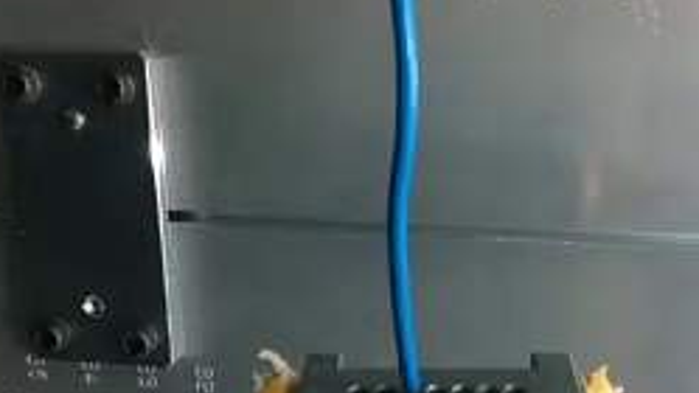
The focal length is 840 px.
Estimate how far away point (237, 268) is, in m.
0.268
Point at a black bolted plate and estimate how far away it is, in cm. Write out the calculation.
Position in the image: (82, 209)
Edges: (73, 56), (92, 361)
Size in the image = √((92 − 73)² + (361 − 56)²) = 306 px
Physical size ≈ 9.7 cm
Distance = focal length × physical size / size in the image = 840 × 9.7 / 306 = 26.6 cm
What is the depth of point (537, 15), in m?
0.232
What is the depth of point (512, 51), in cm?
23.6
